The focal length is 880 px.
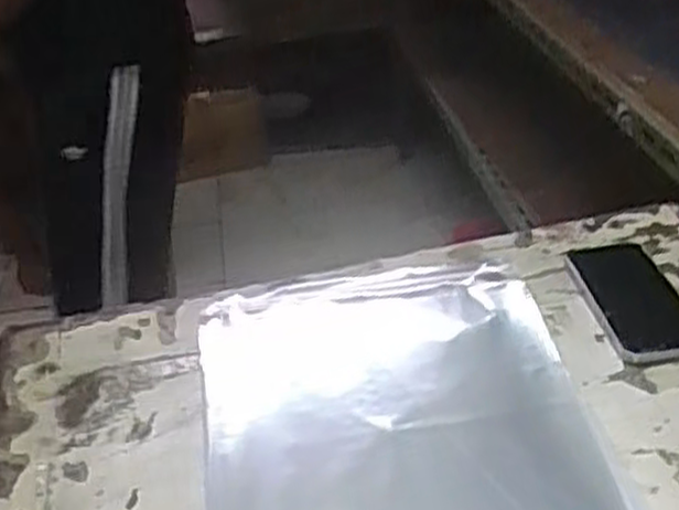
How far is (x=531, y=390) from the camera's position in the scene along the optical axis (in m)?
0.726

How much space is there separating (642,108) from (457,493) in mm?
619

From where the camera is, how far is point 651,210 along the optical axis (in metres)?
0.895

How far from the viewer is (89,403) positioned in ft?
2.473

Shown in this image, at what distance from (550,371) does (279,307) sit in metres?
0.260

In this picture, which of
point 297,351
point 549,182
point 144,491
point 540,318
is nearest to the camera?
point 144,491

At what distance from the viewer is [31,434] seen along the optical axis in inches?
28.62

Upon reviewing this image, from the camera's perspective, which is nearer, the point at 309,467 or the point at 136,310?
the point at 309,467

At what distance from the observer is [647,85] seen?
1.063 metres

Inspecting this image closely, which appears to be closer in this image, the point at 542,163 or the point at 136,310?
the point at 136,310

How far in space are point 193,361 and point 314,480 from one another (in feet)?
0.596

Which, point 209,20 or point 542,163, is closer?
point 542,163

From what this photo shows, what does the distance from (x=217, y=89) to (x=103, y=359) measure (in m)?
1.770

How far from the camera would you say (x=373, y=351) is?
0.855 meters

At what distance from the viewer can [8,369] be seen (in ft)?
2.537

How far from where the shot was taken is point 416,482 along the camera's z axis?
659 millimetres

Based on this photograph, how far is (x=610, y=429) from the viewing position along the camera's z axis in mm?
686

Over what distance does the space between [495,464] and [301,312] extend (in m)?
0.260

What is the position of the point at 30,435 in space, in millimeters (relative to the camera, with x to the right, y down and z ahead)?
(-257, 150, 726)

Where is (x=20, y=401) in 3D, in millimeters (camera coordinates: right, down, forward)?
(-278, 127, 760)

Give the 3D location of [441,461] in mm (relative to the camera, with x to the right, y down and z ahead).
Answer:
(78, 158, 672)

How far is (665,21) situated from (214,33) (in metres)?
1.301

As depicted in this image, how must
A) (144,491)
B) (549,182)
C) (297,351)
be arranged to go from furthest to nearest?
1. (549,182)
2. (297,351)
3. (144,491)
